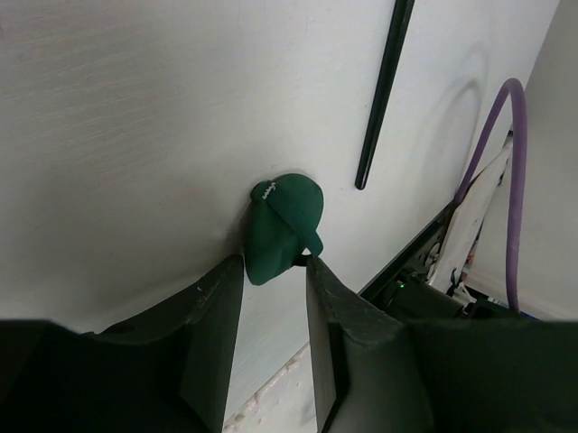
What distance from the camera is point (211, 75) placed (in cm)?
10.0

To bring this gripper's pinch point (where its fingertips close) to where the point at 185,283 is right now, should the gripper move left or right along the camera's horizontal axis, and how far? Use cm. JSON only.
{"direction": "left", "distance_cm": 3.1}

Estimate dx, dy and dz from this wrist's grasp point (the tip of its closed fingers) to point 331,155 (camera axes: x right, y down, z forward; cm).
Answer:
(2.7, -4.8, 1.5)

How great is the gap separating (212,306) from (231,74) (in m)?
0.067

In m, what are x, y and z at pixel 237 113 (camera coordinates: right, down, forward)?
(-0.015, -0.035, 0.114)

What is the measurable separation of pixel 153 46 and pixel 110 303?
0.249 ft

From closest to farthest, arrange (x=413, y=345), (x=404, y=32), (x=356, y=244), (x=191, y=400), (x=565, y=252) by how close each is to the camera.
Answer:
(x=413, y=345) → (x=191, y=400) → (x=404, y=32) → (x=356, y=244) → (x=565, y=252)

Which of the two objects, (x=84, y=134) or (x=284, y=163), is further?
(x=284, y=163)

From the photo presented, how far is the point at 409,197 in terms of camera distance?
26.8 centimetres

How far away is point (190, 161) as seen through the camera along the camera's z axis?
108 millimetres

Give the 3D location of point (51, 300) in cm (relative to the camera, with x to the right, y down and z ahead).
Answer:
(-6.3, 2.1, 9.4)

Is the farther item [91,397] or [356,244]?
[356,244]

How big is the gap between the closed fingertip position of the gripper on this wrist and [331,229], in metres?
0.059

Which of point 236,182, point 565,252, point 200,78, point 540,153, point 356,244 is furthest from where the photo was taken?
point 565,252

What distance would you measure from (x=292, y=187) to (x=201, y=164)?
4.3 cm

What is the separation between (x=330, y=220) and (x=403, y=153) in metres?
0.074

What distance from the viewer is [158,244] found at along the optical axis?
0.370 feet

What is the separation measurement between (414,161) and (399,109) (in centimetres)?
5.8

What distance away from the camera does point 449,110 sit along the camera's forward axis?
0.823 ft

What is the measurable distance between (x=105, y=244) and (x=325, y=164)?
10.0cm

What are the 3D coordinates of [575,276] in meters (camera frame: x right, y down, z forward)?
(0.434, 0.082, 0.522)

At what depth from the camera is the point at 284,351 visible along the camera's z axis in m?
0.224

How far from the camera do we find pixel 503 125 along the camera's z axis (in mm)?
391

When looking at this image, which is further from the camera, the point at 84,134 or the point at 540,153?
the point at 540,153

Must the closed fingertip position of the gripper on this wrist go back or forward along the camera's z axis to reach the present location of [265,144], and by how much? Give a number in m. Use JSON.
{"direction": "back", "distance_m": 0.021}

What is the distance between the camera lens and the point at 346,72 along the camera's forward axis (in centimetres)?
14.5

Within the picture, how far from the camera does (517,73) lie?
341mm
